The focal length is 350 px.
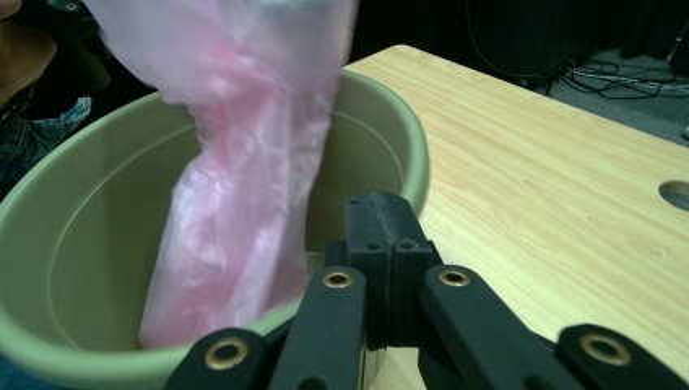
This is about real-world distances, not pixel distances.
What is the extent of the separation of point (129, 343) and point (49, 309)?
0.226ft

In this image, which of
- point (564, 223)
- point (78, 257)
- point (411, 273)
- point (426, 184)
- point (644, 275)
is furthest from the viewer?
point (564, 223)

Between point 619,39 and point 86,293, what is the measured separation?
2.451 metres

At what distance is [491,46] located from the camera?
1.599 metres

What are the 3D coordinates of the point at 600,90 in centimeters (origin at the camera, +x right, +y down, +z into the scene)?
(120.9, -49.3, 165.1)

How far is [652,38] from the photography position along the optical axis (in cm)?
174.7

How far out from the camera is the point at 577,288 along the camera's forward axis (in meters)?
0.313

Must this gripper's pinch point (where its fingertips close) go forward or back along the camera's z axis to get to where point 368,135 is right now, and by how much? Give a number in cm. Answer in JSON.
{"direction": "forward", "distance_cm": 12.2}

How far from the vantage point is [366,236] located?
0.280 feet

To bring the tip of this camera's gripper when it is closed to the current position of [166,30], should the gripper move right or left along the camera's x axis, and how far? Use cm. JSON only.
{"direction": "left", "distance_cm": 8.9}

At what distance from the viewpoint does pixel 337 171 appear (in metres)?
0.271

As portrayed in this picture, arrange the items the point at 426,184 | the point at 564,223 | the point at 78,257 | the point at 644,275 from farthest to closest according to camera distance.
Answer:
the point at 564,223 > the point at 644,275 > the point at 78,257 > the point at 426,184

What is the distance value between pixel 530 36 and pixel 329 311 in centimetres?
180.3

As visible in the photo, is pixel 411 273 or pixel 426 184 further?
pixel 426 184

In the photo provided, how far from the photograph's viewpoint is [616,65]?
70.21 inches

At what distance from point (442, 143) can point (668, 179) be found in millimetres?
250

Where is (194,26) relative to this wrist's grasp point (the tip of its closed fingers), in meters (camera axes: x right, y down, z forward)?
(-0.076, -0.082, 0.046)

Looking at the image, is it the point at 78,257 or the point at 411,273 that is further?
the point at 78,257

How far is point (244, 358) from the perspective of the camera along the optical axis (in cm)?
5.4

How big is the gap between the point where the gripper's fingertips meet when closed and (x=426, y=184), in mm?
51

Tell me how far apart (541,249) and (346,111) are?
0.244 m

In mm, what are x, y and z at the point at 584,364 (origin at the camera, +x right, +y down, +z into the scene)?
(35, 25, 51)

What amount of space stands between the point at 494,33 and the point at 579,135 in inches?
51.87

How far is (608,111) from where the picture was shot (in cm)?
153.8

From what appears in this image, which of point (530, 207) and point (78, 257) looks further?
point (530, 207)

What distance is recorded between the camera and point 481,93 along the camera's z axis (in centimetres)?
56.5

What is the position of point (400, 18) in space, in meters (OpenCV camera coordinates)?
(0.254, -0.789, 1.576)
